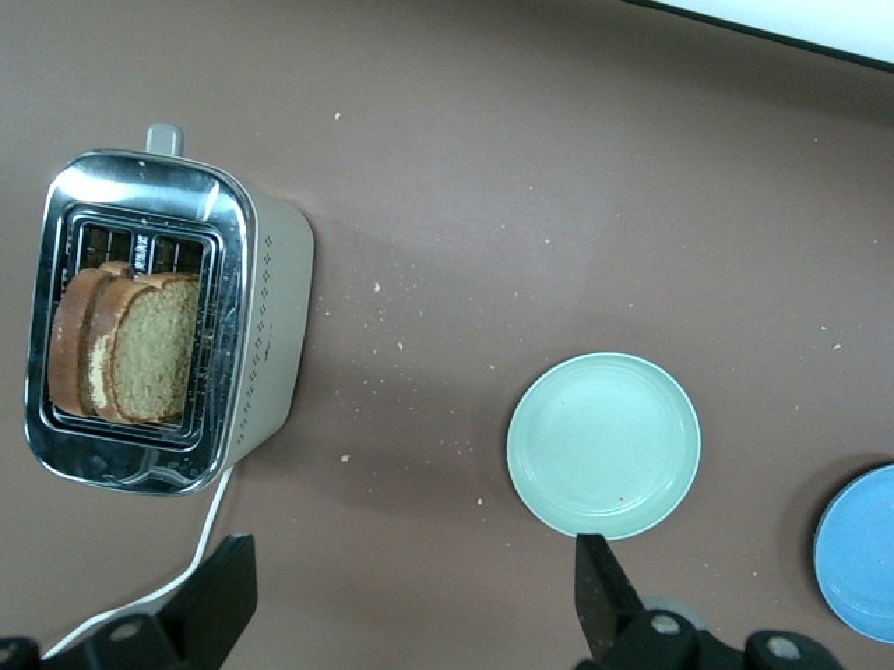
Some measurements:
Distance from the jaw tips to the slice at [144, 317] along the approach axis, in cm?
20.1 centimeters.
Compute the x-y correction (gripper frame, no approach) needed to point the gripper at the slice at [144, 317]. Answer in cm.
19.5 centimeters to the left; 6.1 centimeters up.
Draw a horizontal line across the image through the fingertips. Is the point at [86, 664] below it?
Yes.
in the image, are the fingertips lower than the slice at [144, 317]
Yes.
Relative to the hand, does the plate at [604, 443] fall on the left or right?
Right.
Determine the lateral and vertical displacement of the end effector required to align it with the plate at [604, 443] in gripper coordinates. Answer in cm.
17.0 centimeters to the right; 8.1 centimeters down.
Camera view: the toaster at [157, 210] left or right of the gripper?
Left.
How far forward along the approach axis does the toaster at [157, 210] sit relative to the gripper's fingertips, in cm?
22.4 centimeters.
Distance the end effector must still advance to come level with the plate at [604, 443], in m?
0.400 meters.
